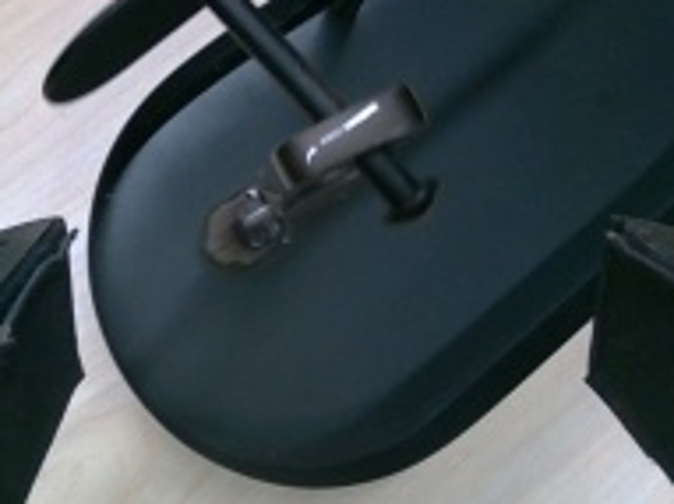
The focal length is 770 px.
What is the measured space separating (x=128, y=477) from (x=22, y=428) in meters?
0.189

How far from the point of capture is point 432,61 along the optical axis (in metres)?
0.297

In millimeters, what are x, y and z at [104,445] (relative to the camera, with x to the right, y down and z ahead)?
(-79, 66, 256)

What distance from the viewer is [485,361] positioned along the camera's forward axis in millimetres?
290

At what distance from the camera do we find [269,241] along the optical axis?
0.274m

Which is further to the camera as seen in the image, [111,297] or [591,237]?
[591,237]

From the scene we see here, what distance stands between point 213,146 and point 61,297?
18.8 cm

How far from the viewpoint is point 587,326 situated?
11.99 inches

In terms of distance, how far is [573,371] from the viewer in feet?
0.983

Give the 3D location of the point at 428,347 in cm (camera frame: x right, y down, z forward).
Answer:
(3.2, 3.5, 28.7)

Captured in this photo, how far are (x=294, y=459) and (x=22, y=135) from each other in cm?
14.9

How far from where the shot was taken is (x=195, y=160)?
27.2cm

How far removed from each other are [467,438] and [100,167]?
165 mm

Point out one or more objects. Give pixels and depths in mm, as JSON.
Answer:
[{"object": "tray", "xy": [273, 449], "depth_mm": 268}]

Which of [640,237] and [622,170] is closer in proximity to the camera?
[640,237]

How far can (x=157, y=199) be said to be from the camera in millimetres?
267

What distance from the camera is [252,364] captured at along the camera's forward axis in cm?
27.0

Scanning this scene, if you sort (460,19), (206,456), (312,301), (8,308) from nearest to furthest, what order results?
(8,308), (206,456), (312,301), (460,19)
